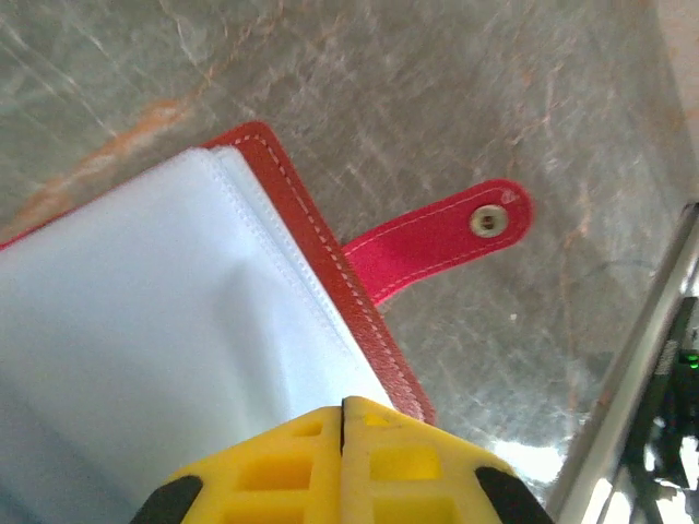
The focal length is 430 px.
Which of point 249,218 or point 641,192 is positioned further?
point 641,192

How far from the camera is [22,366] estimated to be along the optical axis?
7.2 cm

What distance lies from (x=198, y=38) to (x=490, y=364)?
149mm

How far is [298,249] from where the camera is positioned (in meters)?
0.11

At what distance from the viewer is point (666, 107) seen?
0.40m

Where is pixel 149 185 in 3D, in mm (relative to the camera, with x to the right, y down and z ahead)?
(-40, -16, 88)

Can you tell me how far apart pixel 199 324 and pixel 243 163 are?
39mm

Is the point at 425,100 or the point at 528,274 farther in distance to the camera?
the point at 528,274

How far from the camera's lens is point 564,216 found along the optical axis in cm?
23.0

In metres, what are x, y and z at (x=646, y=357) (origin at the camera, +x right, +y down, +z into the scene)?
(0.200, 0.063, 0.282)

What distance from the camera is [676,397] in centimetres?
28.3

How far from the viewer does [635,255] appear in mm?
295

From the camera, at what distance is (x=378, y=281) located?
13.1 cm

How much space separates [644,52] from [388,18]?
351 mm

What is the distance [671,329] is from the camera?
314 mm

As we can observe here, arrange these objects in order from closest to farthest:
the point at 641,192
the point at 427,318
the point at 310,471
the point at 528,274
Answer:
the point at 310,471 → the point at 427,318 → the point at 528,274 → the point at 641,192

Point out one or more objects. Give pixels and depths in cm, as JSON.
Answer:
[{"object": "open card holder", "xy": [319, 263], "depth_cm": 11.4}]

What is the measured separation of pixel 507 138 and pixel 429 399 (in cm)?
12.8
